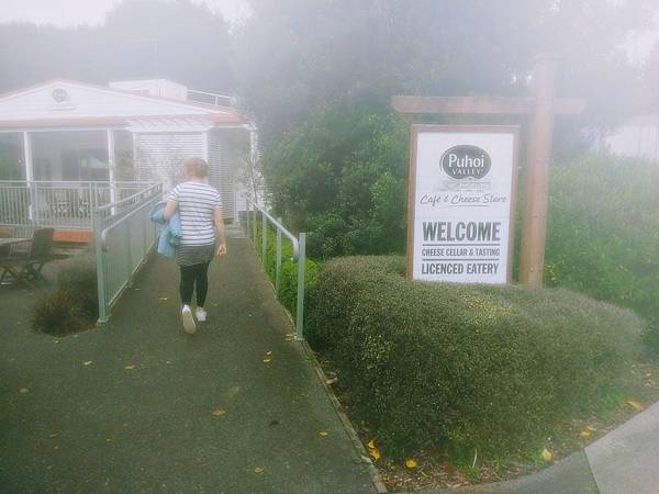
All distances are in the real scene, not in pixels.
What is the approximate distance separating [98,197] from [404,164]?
24.8 feet

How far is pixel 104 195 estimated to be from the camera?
12.9 m

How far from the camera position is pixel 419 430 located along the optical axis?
3.36 meters

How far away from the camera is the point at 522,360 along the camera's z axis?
336 centimetres

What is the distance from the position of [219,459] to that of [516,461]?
1.66 meters

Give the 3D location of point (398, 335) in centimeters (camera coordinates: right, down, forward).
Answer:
(40, 52, 358)

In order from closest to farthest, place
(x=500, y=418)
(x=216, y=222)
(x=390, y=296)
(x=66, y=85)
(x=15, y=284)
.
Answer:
(x=500, y=418), (x=390, y=296), (x=216, y=222), (x=15, y=284), (x=66, y=85)

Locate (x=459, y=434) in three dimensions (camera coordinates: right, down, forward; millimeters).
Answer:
(707, 1017, 3303)

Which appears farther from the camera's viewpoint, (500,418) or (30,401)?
(30,401)

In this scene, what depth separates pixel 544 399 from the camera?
3.41 metres

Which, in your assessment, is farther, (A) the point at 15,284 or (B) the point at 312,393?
(A) the point at 15,284

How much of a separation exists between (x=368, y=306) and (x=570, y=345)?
1.26 meters

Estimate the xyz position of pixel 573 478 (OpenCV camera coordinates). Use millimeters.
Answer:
(1317, 1246, 3275)

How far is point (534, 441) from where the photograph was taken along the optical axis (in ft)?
11.4

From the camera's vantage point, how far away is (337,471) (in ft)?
10.6

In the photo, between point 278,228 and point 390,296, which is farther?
point 278,228

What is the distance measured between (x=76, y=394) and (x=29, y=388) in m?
0.39

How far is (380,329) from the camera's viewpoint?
3779mm

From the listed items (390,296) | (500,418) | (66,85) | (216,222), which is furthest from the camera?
(66,85)

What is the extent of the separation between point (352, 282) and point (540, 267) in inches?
58.0

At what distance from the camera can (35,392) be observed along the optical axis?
419 centimetres

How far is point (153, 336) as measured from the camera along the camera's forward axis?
5406 millimetres

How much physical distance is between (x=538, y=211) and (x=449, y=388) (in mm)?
1916
